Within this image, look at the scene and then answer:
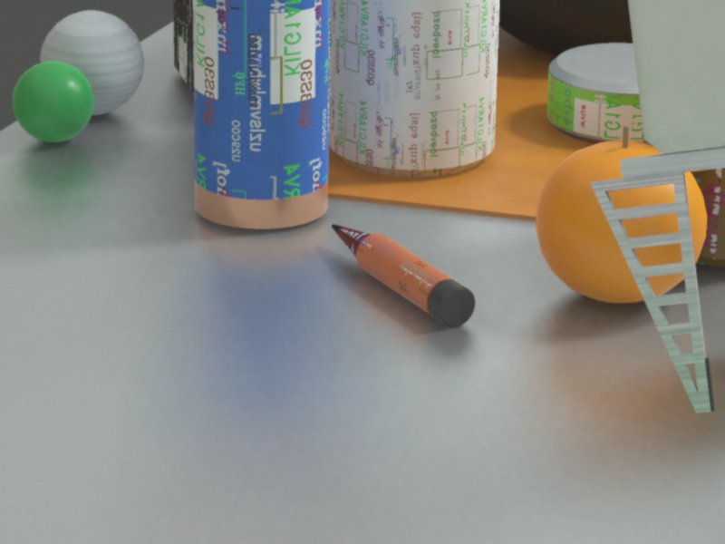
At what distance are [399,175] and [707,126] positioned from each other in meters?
0.54

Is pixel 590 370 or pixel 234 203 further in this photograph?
pixel 234 203

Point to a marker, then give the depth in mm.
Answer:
(410,276), 1200 mm

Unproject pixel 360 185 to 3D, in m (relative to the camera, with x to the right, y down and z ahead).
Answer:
(-0.001, -0.044, 1.352)

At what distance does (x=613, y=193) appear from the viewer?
117.6cm

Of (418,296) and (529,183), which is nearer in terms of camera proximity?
(418,296)

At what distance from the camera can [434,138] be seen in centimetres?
135.3

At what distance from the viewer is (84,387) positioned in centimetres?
111.6

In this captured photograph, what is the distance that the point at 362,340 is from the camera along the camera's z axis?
1169mm

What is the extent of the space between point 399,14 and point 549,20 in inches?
8.48

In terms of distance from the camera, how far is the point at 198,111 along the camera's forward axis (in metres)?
1.29

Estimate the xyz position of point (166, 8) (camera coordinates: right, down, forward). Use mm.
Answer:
(-329, -441, 4457)

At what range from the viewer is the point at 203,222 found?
1.30 metres

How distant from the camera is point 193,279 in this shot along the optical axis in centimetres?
123.3

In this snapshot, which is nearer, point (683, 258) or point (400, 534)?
point (683, 258)

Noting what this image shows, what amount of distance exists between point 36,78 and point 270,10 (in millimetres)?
193

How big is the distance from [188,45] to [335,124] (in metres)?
0.15

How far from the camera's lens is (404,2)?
132.6cm
